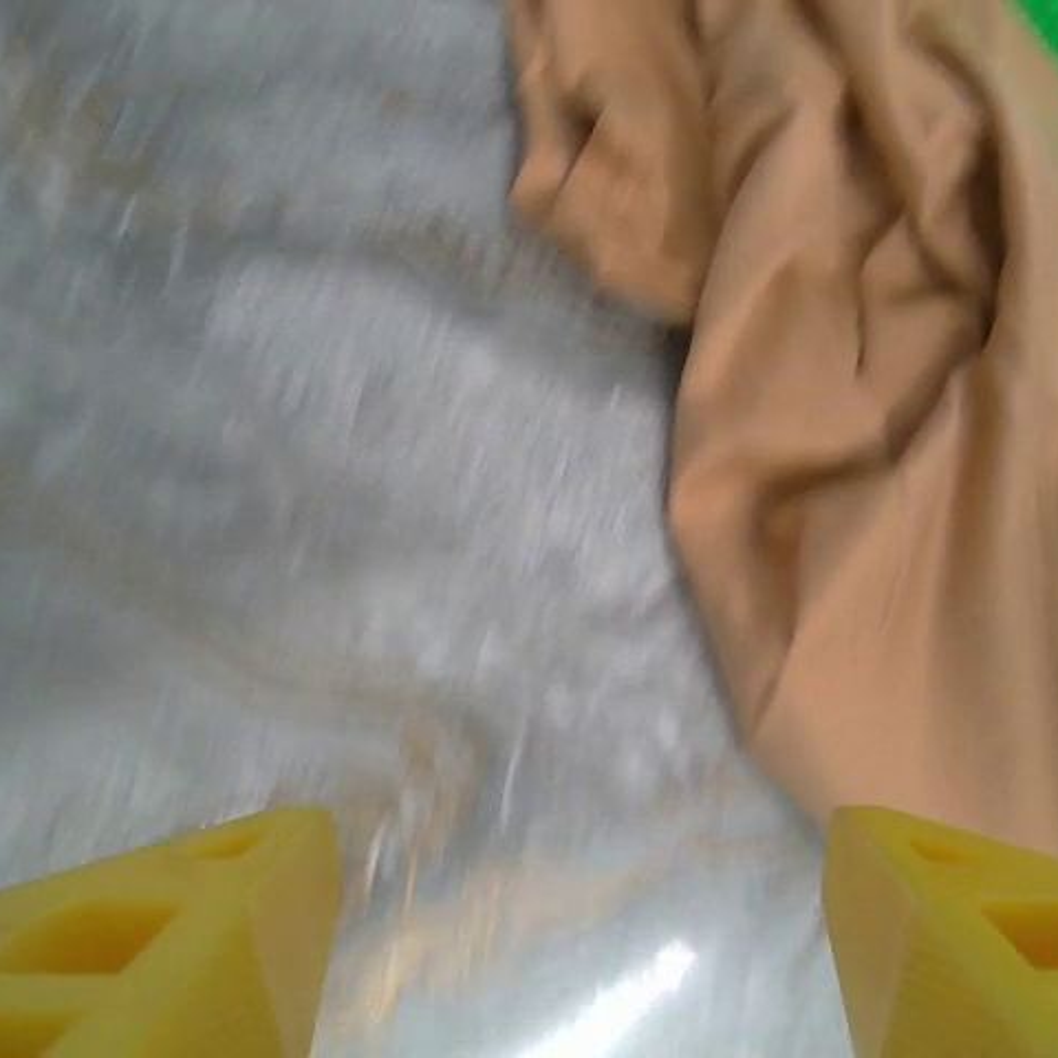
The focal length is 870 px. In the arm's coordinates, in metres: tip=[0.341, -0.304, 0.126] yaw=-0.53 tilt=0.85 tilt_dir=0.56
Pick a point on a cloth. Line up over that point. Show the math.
Cloth: at (966, 486)
Where the gripper would land: (352, 817)
Error right in the image ≈ 0.153 m
Error up in the image ≈ 0.084 m
Image right, in the arm's axes = (cos(yaw), sin(yaw)) = (cos(-0.53), sin(-0.53)) = (0.863, -0.506)
Image up, in the arm's axes = (-sin(yaw), cos(yaw)) = (0.506, 0.863)
Move = error right · image right + error up · image up = 0.153 · (0.863, -0.506) + 0.084 · (0.506, 0.863) = (0.175, -0.005) m
Target = tip + move = (0.341, -0.304) + (0.175, -0.005) = (0.516, -0.309) m
Length of the move = √(0.175² + (-0.005)²) = 0.175 m
Lined up before the move (within 0.02 m)? 0.175 ≥ 0.02, so no
